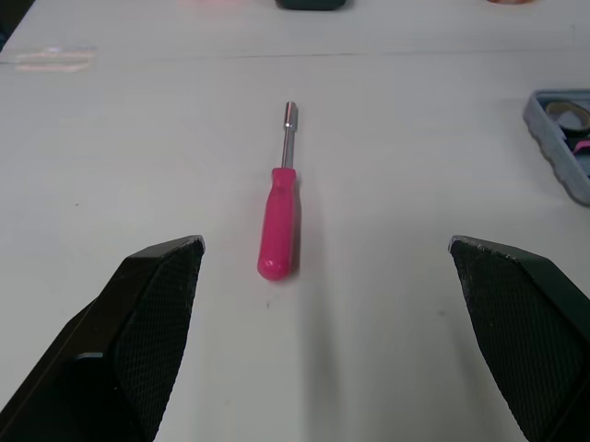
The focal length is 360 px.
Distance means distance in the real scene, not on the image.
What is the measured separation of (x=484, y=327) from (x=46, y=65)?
0.44 meters

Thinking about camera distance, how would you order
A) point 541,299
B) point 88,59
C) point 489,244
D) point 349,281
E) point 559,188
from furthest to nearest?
point 88,59 > point 559,188 > point 349,281 > point 489,244 > point 541,299

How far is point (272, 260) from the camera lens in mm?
213

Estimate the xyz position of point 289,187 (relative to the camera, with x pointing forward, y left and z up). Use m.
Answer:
(0.247, 0.005, 0.022)

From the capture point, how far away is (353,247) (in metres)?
0.24

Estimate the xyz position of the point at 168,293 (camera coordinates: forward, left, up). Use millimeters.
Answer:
(76, 27, -15)

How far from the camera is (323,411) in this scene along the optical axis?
0.596 feet

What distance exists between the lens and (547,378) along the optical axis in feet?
0.21

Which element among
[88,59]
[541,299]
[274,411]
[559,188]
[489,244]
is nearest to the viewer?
[541,299]

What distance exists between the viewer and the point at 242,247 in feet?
0.77

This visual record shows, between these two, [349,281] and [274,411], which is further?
[349,281]

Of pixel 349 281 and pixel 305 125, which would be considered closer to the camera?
pixel 349 281

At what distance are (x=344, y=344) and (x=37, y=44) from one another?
43.4 centimetres

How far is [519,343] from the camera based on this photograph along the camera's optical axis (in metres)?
0.07

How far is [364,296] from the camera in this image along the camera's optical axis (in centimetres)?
21.7

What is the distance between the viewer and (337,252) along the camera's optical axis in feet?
0.77

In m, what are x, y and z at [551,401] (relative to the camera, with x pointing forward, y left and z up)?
(0.063, -0.044, -0.032)

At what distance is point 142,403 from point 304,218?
0.627 feet

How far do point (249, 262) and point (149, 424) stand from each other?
0.16 meters

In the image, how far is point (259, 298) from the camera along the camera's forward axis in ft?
0.71

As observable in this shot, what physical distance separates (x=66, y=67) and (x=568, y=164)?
455mm

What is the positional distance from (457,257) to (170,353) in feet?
0.26

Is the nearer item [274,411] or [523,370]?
[523,370]
